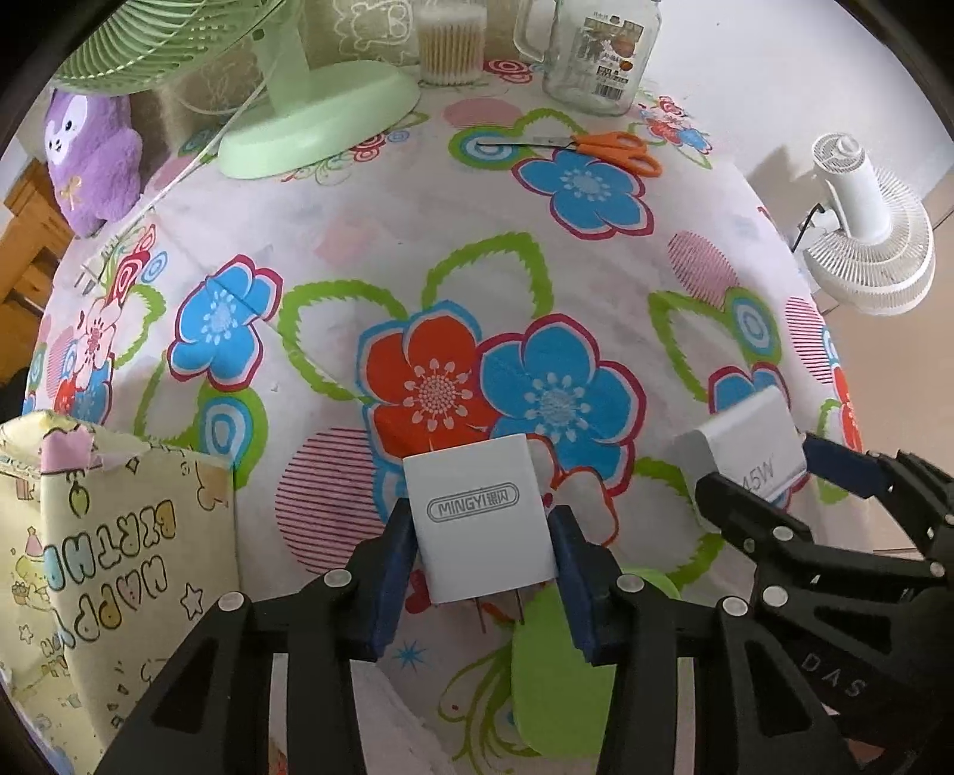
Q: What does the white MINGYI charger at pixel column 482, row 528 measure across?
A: It's about 38 millimeters across.
